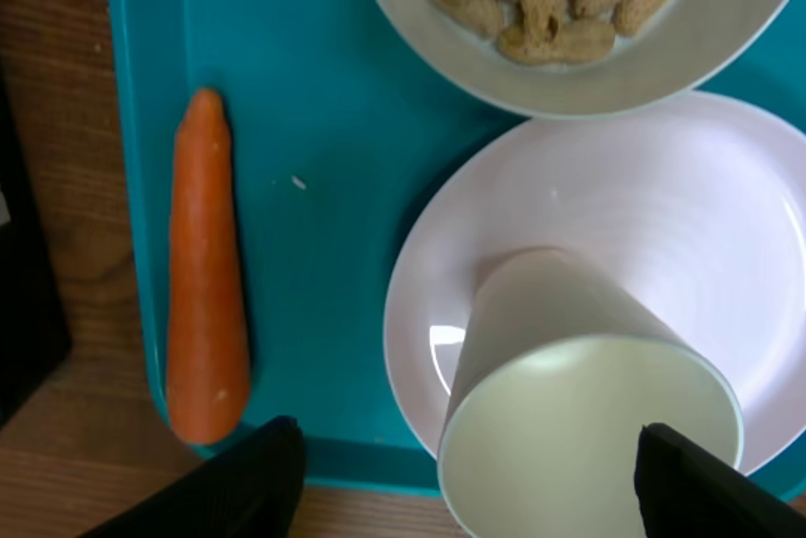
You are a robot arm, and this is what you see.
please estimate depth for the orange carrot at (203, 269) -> 7.0 inches
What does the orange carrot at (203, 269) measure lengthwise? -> 5.5 inches
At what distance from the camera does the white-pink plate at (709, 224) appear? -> 7.3 inches
